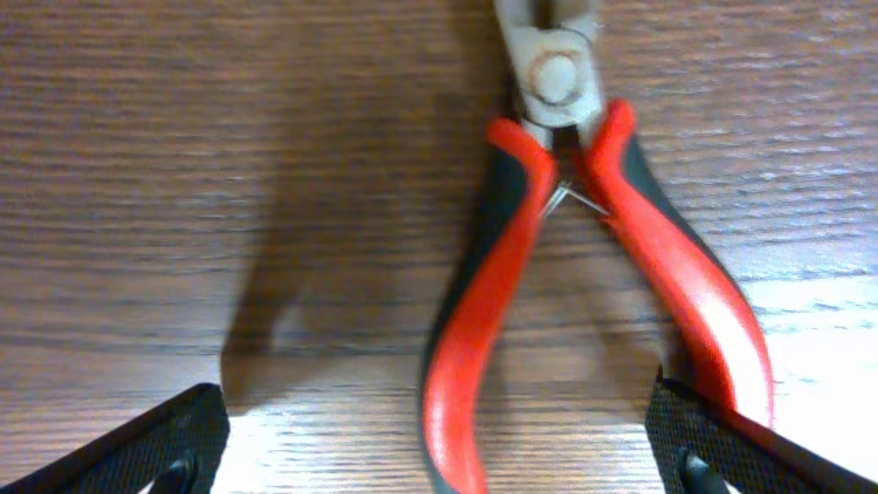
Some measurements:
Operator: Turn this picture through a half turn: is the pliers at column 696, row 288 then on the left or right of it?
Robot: left
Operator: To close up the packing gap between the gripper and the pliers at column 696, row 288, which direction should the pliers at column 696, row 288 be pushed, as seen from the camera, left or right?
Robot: left
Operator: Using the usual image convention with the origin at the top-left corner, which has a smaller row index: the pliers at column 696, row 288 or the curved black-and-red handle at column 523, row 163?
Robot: the curved black-and-red handle
